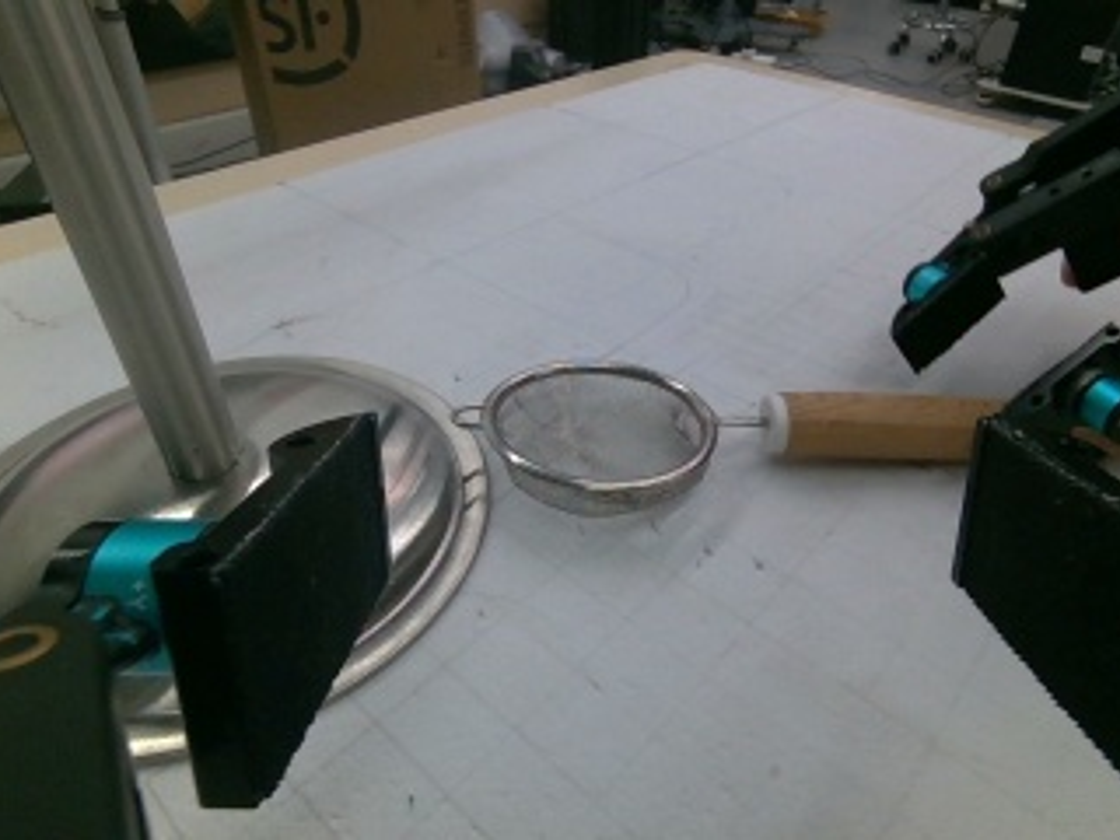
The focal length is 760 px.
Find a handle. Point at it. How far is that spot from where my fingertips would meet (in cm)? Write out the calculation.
Where the fingertips would meet: at (663, 470), depth ≈ 11.4 cm
Handle: at (838, 428), depth ≈ 23.1 cm
Ahead = object depth - fingertip depth = 23.1 - 11.4 = 11.7 cm
Right of the fingertips ≈ 6.3 cm
Down from the fingertips ≈ -0.5 cm
Distance = √(ahead² + right² + down²) = √(11.7² + 6.3² + (-0.5)²) = 13.3 cm
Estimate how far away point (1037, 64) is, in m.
2.681
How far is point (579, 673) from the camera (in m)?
0.179
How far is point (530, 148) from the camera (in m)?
0.457
